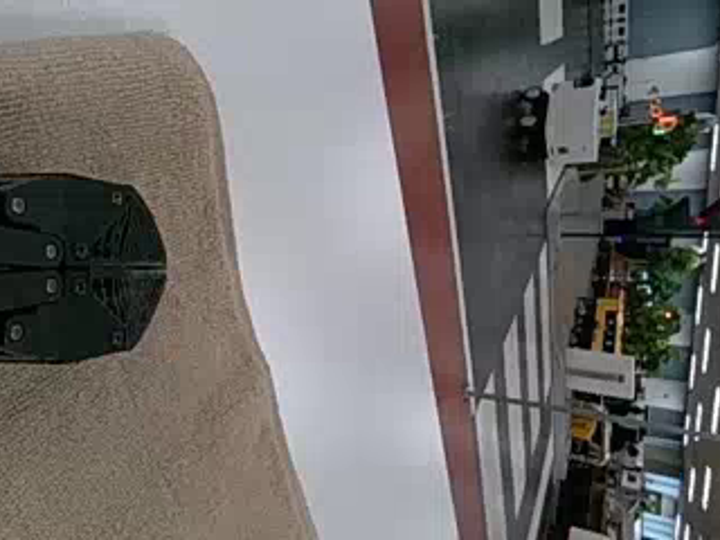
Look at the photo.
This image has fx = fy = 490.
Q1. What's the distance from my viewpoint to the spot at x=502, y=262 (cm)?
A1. about 450 centimeters

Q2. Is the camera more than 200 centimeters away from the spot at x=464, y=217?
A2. yes

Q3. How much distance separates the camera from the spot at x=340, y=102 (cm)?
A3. about 38 centimeters

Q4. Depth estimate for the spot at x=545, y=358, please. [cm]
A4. about 658 centimeters

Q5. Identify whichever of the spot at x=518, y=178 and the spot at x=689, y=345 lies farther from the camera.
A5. the spot at x=689, y=345

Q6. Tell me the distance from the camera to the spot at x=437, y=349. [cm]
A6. about 305 centimeters

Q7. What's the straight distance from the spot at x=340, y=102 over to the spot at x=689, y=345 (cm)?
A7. about 1407 centimeters

